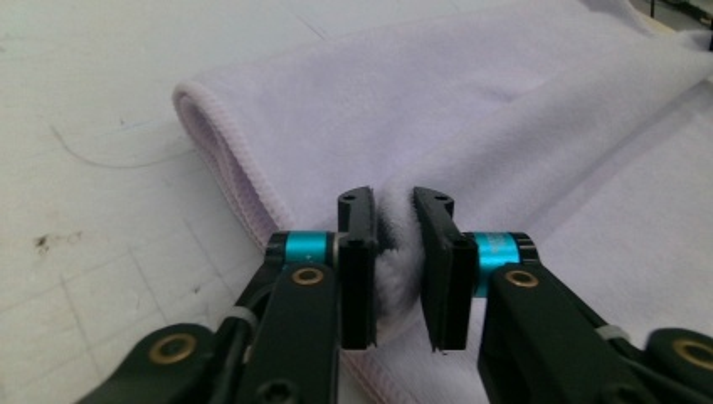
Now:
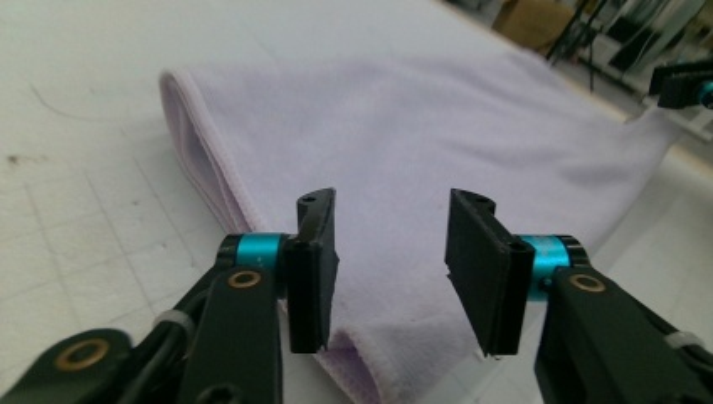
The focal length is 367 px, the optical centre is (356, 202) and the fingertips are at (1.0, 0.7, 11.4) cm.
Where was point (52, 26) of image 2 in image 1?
[65, 33]
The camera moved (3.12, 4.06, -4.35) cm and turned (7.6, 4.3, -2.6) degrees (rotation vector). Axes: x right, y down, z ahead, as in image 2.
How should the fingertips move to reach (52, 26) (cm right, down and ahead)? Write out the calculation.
In image 1: (65, 33)
Lens distortion: small
With the camera's turn undone = (65, 33) rotated by (-7.6, -4.3, 2.6) degrees = (42, 67)
Disparity in y = 67 - 26 = 41 px
Pixels from centre = 67 - 202 = -135 px
Depth = (focal length * move down - pixels from centre * move ahead) / disparity = (367 * 4.06 - (-135) * (-4.35)) / 41 = (1490.02 - 587.25) / 41 = 902.77 / 41 = 22.0 cm
Right of the camera ~ -18.4 cm
Down from the camera ~ -10.7 cm
Offset = (right, down, depth) - fingertips = (-18.4, -10.7, 22.0) - (1.0, 0.7, 11.4) = (-19.4, -11.4, 10.6) cm
Between the fingers? no
